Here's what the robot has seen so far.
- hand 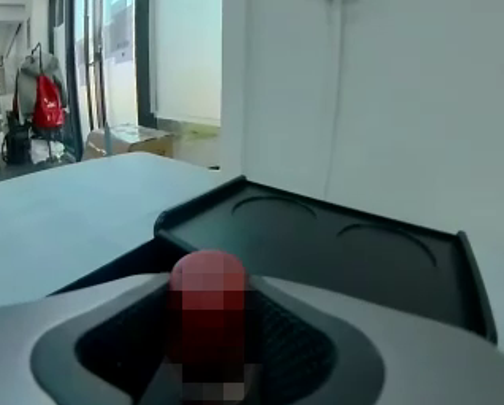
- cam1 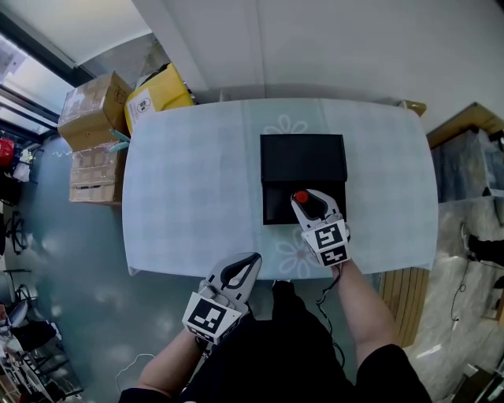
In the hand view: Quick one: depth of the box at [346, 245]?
Roughly 19.6 centimetres.
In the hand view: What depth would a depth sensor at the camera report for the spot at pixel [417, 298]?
Roughly 14.5 centimetres.
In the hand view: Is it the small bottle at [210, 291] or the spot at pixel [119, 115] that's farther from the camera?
The spot at pixel [119, 115].
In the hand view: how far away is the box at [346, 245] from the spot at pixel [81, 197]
Roughly 42.6 centimetres.
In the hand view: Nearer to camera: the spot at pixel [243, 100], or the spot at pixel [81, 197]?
The spot at pixel [81, 197].
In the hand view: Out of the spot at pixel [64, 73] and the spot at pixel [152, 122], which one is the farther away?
The spot at pixel [64, 73].
